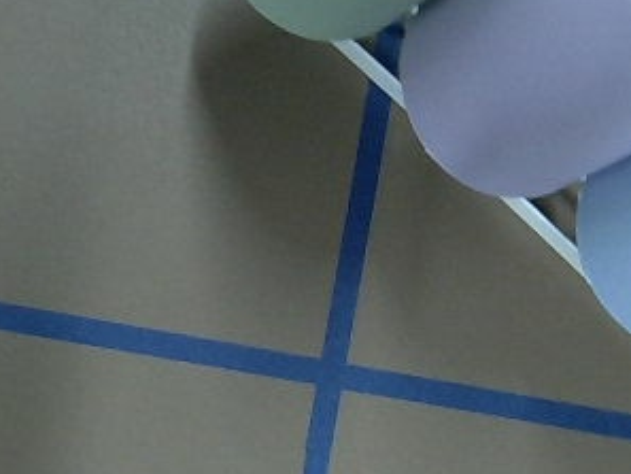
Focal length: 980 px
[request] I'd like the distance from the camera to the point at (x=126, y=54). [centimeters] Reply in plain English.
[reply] In camera coordinates, the point at (x=126, y=54) has a depth of 37.4 centimeters.
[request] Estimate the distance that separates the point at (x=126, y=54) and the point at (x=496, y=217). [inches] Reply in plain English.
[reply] The segment joining the point at (x=126, y=54) and the point at (x=496, y=217) has a length of 6.1 inches.
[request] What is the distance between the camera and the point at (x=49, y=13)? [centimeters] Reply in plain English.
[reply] The distance between the lens and the point at (x=49, y=13) is 37.1 centimeters.
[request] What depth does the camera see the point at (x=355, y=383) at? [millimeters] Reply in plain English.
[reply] The range from the camera to the point at (x=355, y=383) is 372 millimeters.
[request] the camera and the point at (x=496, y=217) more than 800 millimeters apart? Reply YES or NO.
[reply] NO
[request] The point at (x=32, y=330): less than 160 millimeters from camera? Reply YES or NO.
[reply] NO
